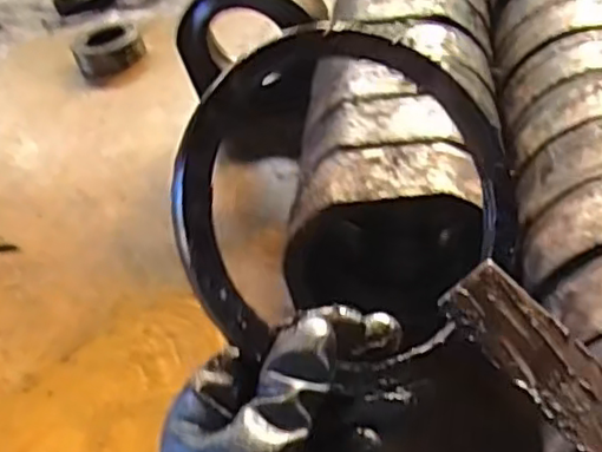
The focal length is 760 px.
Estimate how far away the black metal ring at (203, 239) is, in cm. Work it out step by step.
Edge pixels: (182, 264), (495, 130)
True size ≈ 17.6 cm
Size in pixels = √((495 − 182)² + (264 − 130)²) = 340 px
Depth = focal length × true size ÷ size in pixels = 760 × 17.6 ÷ 340 = 39.3 cm
